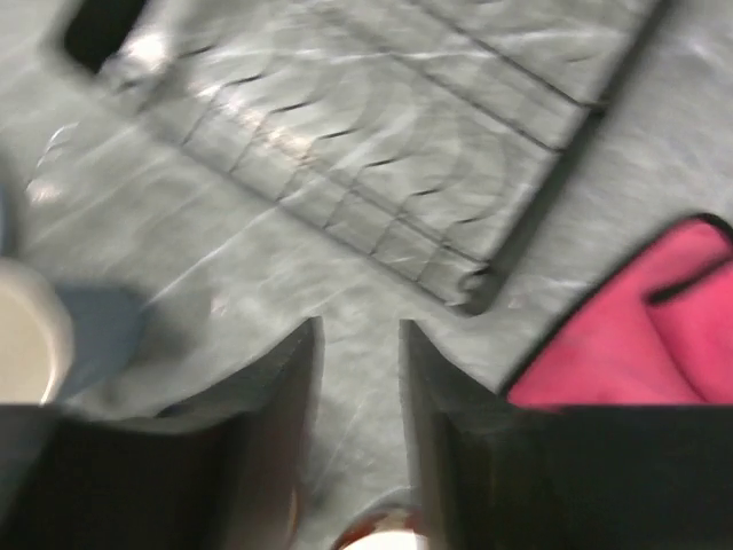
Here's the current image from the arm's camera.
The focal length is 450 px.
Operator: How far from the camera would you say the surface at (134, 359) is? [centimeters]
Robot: 32.1 cm
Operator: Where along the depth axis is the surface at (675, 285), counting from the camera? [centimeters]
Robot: 31.0 cm
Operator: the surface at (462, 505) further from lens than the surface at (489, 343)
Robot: no
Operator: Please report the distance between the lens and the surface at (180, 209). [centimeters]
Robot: 31.7 cm
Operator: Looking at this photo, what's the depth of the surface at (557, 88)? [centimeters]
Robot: 32.2 cm
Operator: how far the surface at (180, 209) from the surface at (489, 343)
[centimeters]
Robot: 24.2 cm
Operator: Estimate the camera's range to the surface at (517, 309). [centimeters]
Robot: 33.0 cm
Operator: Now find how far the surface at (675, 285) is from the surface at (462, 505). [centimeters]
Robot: 31.8 cm
